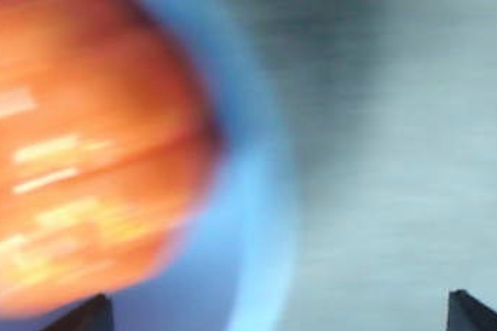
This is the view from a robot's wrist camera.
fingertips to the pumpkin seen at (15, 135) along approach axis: 22 millimetres
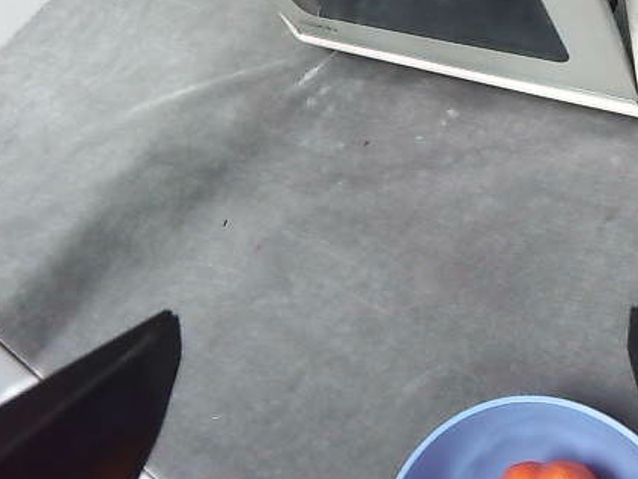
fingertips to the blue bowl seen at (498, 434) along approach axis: 150 millimetres
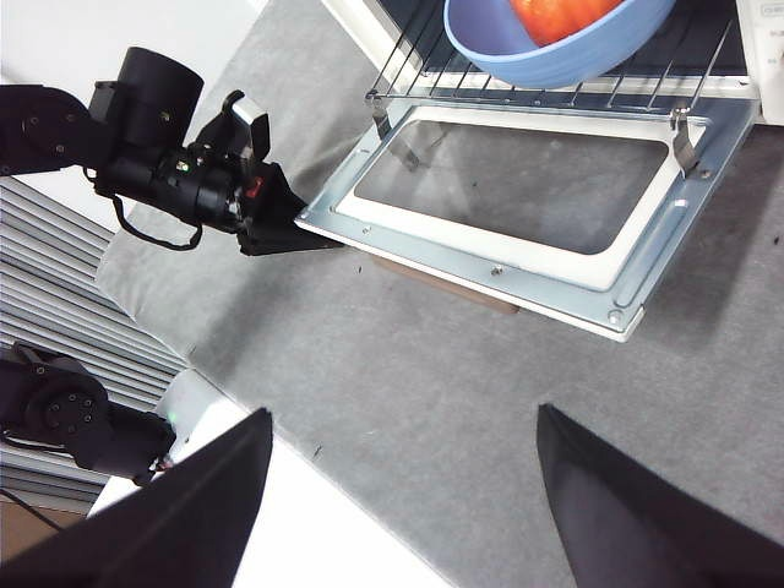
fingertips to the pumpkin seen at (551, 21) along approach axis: 243 millimetres
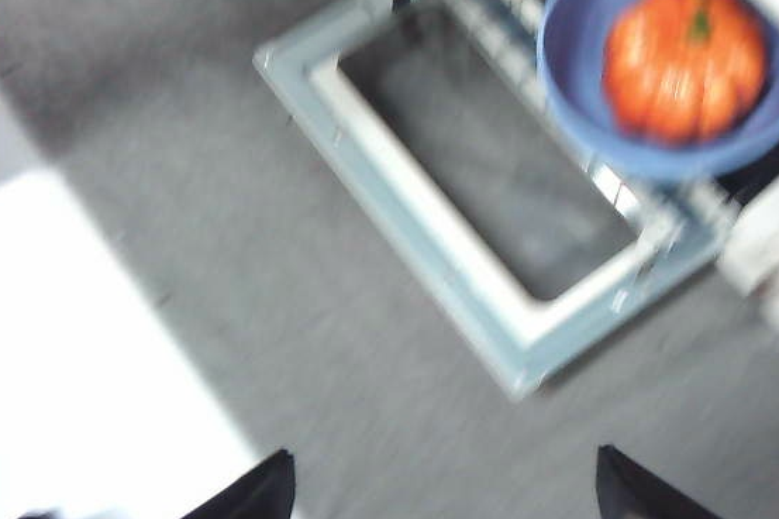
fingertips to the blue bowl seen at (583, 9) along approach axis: 282 millimetres
